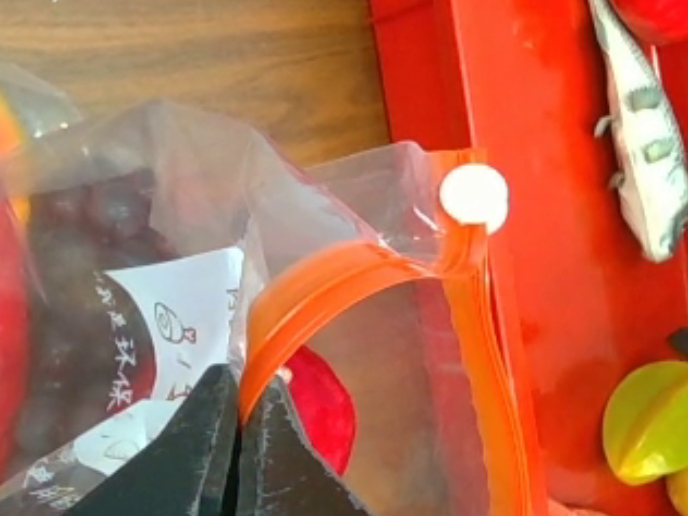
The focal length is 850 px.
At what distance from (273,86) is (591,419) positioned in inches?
11.69

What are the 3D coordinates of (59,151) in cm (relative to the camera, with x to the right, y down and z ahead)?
(-11.9, -4.5, 34.7)

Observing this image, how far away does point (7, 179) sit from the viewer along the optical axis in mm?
331

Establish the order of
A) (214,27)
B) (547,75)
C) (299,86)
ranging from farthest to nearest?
(547,75)
(299,86)
(214,27)

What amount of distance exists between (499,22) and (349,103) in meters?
0.128

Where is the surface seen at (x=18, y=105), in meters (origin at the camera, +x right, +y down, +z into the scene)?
(-0.132, -0.062, 0.334)

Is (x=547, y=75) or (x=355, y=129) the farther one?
(x=547, y=75)

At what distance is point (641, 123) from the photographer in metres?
0.535

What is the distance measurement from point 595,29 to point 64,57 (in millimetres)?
348

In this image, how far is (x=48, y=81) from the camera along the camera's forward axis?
345mm

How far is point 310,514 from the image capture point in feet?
0.277

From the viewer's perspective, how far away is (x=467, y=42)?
0.385 meters

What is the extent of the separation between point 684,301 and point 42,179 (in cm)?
46.0

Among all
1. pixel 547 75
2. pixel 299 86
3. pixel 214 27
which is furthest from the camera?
pixel 547 75

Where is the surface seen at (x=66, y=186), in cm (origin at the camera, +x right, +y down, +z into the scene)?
(-11.6, -3.0, 34.7)

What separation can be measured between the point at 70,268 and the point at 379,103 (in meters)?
0.194

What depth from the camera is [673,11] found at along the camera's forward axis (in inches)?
20.73

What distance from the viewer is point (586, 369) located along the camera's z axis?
1.789 ft

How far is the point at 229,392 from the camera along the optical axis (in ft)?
0.419

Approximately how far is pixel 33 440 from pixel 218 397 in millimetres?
214

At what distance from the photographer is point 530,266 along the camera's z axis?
1.697ft

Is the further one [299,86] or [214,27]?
[299,86]
